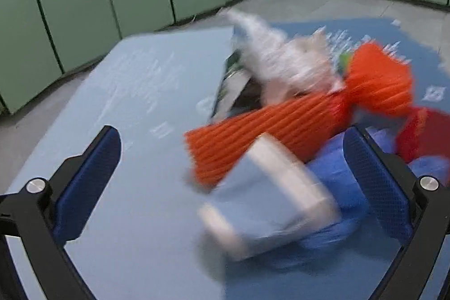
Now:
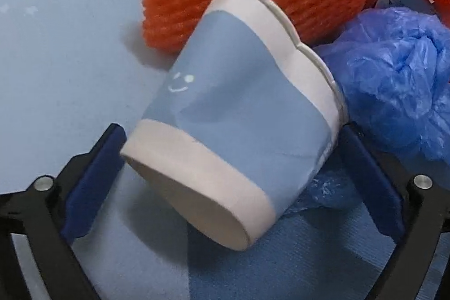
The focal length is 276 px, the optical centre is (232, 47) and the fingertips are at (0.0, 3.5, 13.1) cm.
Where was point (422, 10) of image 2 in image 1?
[376, 124]
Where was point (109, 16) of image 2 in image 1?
[174, 165]
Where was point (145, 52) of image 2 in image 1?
[199, 186]
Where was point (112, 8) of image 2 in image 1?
[175, 161]
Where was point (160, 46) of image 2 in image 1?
[208, 182]
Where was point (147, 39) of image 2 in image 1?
[199, 178]
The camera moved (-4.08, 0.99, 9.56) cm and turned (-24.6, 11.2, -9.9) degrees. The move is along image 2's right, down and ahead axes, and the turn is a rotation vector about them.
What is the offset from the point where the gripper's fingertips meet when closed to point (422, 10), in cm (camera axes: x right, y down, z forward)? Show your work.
In image 1: (376, 124)
Lens distortion: too large to triangulate
Depth ~ 14.4 cm
Right of the camera ~ 12.1 cm
Down from the camera ~ -2.3 cm
Offset = (right, down, depth) - fingertips = (12.1, -2.3, 14.4) - (0.0, 3.5, 13.1) = (12.1, -5.8, 1.3) cm
Would closing now pinch that exact spot? no
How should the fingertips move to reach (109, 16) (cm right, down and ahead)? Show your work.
In image 1: (174, 165)
Lens distortion: too large to triangulate
Depth ~ 16.1 cm
Right of the camera ~ -7.8 cm
Down from the camera ~ -1.9 cm
Offset = (right, down, depth) - fingertips = (-7.8, -1.9, 16.1) - (0.0, 3.5, 13.1) = (-7.8, -5.4, 3.0) cm
Would closing now pinch that exact spot? no
